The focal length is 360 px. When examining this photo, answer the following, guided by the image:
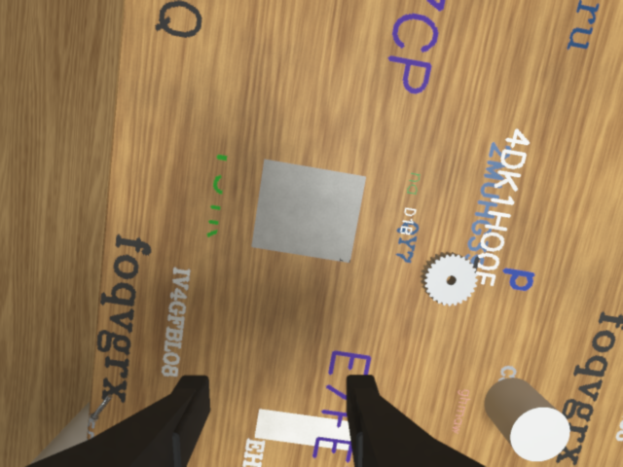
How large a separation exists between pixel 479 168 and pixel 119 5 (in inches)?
33.56

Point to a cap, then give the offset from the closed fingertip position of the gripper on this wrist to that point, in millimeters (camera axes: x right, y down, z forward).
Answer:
[527, 419], offset (123, 51, 85)

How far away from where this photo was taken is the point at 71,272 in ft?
2.73

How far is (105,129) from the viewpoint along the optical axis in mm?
785

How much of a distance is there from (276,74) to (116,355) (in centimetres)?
18.3

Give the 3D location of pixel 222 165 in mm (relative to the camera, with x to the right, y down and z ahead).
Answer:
(-48, -37, 196)

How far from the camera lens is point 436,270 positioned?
199 millimetres

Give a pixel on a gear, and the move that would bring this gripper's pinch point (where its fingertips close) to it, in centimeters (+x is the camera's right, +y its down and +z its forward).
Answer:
[456,282], offset (8.9, -2.0, 9.4)

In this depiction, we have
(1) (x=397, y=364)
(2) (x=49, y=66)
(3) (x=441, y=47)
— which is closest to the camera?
(3) (x=441, y=47)

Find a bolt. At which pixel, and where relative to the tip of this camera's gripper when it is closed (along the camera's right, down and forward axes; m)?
[95,414], offset (-0.117, 0.060, 0.107)

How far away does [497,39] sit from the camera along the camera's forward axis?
0.621 ft

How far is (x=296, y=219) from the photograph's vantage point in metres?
0.20

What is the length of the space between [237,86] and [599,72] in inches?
7.55

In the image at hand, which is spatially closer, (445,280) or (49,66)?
(445,280)

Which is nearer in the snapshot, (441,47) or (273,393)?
(441,47)

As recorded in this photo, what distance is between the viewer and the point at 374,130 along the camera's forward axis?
19.5 cm

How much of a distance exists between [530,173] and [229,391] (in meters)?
0.21

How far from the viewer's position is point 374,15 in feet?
0.61

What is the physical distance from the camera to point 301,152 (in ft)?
0.64

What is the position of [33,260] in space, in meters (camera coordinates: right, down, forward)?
(-0.631, 0.061, 0.826)
